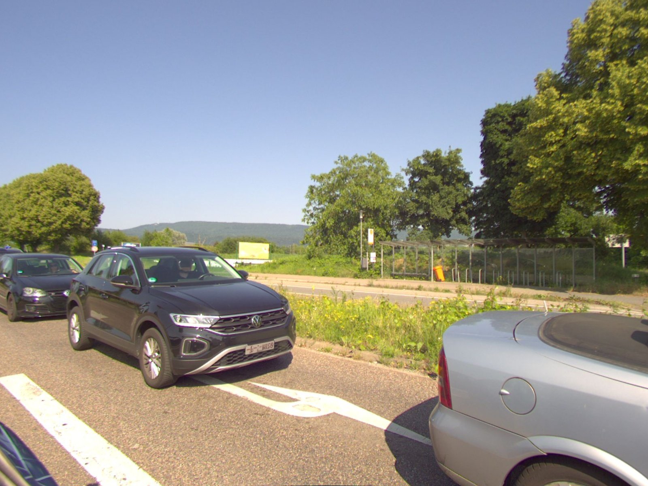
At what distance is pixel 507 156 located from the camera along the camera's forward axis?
28209 millimetres

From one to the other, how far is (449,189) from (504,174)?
4.09 meters

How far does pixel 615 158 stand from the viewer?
15815mm

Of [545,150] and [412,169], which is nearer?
[545,150]

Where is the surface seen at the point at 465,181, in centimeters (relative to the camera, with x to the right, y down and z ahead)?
(1143, -482, 3223)

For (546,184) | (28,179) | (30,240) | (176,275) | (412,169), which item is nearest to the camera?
(176,275)

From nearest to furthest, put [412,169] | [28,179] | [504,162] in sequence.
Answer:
[504,162]
[412,169]
[28,179]

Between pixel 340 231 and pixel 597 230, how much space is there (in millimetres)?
20921

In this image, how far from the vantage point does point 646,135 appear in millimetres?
15281

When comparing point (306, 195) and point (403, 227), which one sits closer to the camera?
point (403, 227)

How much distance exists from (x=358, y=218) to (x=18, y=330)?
28.3 metres

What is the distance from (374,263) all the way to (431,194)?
33.3 feet

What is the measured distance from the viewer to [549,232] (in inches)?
1202

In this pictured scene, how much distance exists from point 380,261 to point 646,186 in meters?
19.6

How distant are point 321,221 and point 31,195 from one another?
61.7m

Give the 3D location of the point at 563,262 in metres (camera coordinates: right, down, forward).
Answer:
(15.71, 1.23, 26.10)

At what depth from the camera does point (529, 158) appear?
22826mm

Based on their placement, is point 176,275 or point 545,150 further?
point 545,150

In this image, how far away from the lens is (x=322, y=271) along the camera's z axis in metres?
31.3

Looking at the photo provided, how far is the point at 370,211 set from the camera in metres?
36.0

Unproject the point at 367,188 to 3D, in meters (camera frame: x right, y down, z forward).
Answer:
(3.80, -4.50, 34.32)

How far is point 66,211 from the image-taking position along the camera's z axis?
67.6 m

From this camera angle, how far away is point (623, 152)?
15.9m
